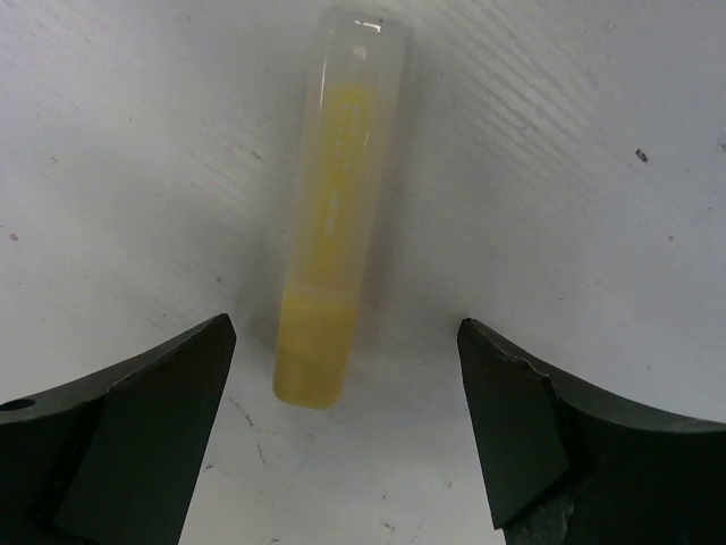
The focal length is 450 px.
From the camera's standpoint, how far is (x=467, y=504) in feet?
0.611

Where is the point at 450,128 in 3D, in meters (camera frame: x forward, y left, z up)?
(0.125, -0.025, 0.042)

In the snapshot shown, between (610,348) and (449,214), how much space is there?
0.073 m

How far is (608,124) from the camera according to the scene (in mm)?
120

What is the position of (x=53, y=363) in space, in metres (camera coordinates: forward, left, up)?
(0.172, 0.121, -0.033)

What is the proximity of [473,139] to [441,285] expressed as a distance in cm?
4.6

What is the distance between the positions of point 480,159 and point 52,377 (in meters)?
0.180

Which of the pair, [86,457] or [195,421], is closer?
[86,457]

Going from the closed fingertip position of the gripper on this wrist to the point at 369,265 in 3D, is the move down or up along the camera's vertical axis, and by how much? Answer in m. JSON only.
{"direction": "up", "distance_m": 0.021}

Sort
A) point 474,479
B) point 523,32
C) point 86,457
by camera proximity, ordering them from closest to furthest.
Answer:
point 86,457
point 523,32
point 474,479

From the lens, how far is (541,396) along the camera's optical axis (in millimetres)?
85

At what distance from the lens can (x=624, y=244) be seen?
0.134m

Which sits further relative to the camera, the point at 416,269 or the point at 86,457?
the point at 416,269

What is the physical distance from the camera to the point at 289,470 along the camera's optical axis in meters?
0.186

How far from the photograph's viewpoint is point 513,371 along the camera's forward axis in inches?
3.93

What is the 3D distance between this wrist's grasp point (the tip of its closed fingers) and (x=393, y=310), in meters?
0.017

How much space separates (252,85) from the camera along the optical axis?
12.4 centimetres

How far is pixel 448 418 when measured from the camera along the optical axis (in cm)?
16.8

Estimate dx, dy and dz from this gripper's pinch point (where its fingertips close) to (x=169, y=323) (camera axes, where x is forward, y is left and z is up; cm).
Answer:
(1.0, 6.4, 0.1)

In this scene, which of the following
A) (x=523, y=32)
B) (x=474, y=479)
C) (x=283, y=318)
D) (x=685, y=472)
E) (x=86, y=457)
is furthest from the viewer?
(x=474, y=479)

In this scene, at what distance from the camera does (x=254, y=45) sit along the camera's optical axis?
11.9 centimetres

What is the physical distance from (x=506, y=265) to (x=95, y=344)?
152mm

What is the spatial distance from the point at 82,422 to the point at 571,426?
0.265ft

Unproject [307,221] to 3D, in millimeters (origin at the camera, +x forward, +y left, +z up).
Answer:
(125, 16, 16)

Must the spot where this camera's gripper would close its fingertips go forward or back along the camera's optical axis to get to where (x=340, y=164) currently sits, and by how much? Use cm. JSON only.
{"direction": "back", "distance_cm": 3.2}

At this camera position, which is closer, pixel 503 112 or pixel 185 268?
pixel 503 112

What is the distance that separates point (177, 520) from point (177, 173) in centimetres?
9.7
